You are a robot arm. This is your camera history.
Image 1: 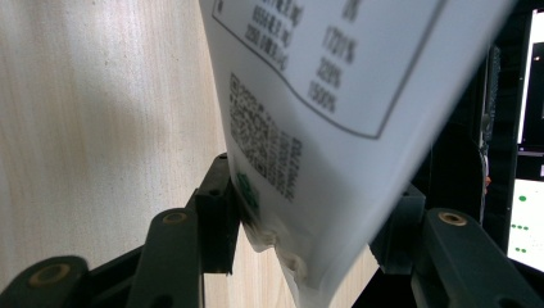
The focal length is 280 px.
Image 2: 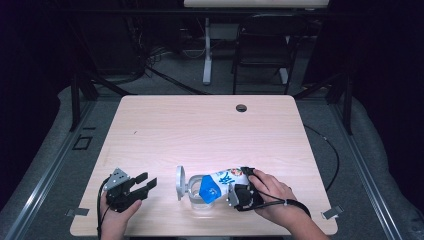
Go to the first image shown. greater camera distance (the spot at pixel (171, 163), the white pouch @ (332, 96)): The spot at pixel (171, 163)
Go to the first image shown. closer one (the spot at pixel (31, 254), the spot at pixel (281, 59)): The spot at pixel (281, 59)
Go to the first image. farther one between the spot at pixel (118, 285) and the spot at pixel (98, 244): The spot at pixel (98, 244)
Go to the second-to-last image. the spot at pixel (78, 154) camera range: 13.0 cm
